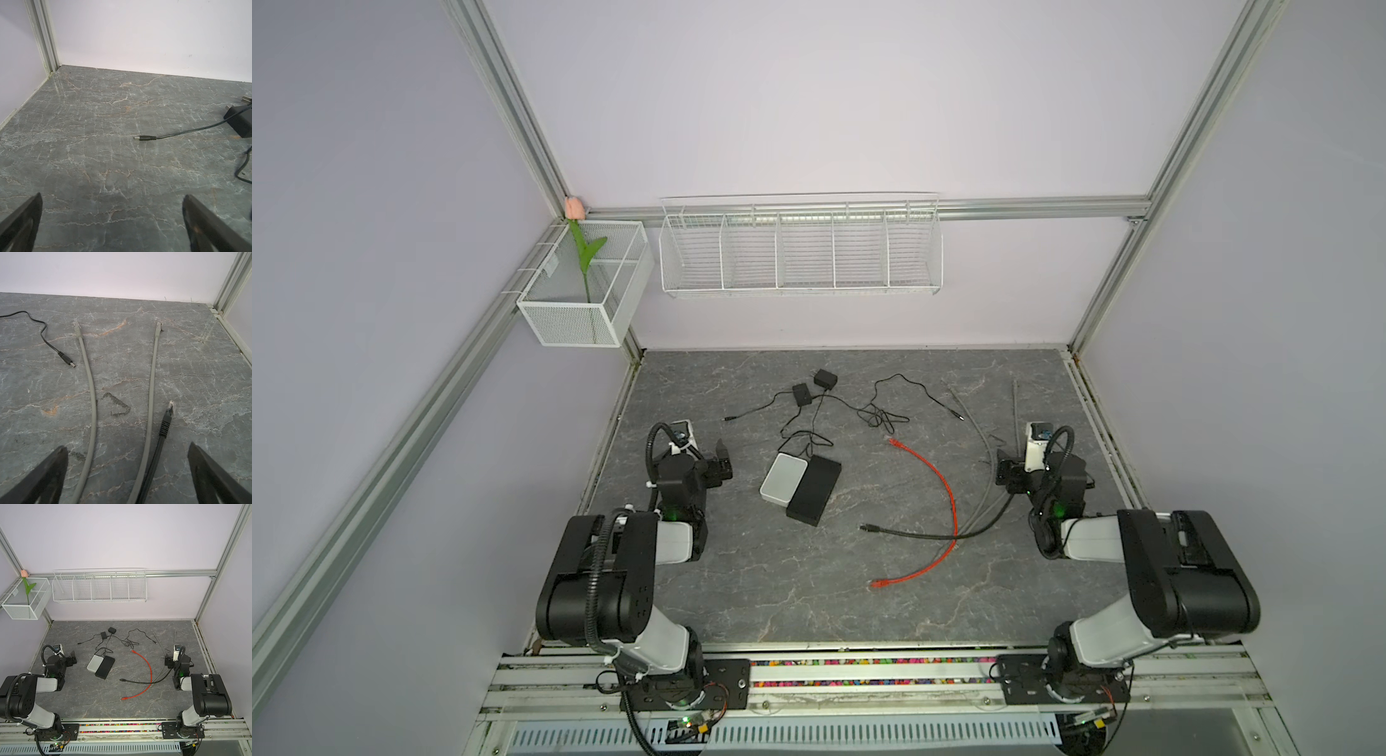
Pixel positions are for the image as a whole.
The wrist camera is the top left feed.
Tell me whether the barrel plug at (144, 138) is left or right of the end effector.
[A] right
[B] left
[A]

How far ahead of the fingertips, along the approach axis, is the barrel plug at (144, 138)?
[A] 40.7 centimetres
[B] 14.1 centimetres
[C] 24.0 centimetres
[B]

